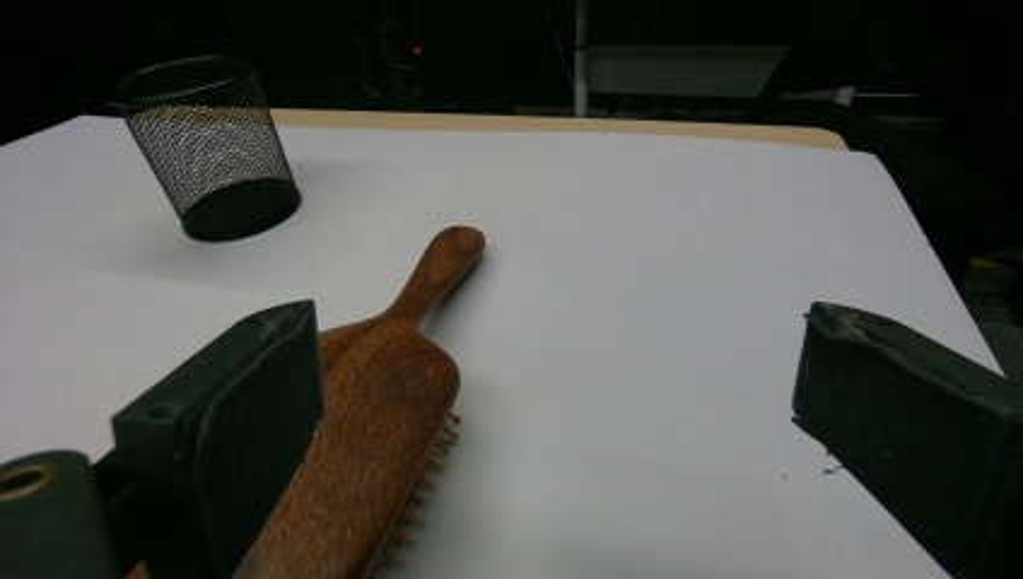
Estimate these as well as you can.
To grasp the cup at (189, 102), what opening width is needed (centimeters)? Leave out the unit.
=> 7.6
